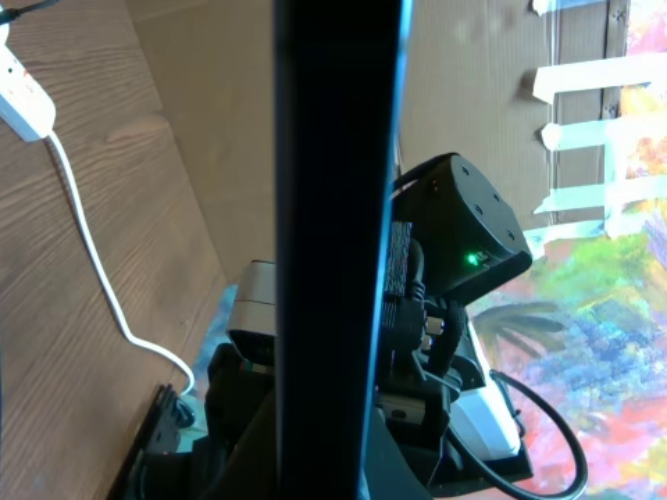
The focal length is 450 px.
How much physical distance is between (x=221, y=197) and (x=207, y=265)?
153 mm

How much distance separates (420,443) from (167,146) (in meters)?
0.830

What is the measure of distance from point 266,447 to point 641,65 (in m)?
1.053

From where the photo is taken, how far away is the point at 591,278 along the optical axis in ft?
3.503

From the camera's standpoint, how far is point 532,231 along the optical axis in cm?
101.7

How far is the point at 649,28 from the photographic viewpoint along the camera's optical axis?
2.766 feet

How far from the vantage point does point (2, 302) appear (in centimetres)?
42.7

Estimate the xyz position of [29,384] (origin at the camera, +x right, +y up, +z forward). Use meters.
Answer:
(-0.316, -0.140, 0.444)

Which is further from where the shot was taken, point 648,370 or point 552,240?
point 648,370

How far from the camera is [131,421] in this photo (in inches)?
23.80

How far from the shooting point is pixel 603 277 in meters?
1.066

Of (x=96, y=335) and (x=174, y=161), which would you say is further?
(x=174, y=161)

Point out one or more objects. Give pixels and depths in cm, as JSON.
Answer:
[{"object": "cardboard wall", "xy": [200, 125], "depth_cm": 91.5}]

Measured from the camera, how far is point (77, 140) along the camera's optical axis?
59.0cm

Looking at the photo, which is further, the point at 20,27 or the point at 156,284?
the point at 156,284

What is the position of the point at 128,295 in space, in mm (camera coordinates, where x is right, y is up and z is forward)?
(-307, -68, 652)

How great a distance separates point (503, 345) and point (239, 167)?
2.507 ft

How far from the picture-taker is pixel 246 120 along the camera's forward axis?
911 mm
